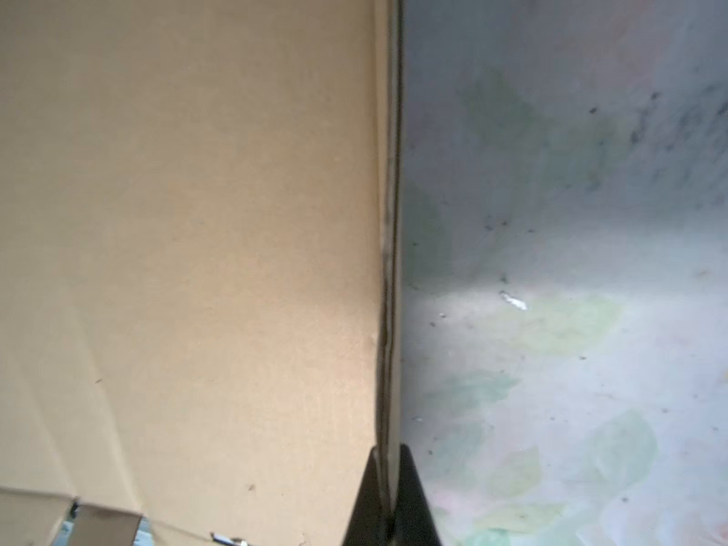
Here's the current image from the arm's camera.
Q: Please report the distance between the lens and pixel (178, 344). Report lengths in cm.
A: 15.7
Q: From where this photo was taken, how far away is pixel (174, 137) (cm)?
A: 11.9
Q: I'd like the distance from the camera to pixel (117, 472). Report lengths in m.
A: 0.221
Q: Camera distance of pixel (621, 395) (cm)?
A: 11.7
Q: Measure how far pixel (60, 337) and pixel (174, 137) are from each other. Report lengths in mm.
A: 132
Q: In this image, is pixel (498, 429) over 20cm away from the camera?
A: no
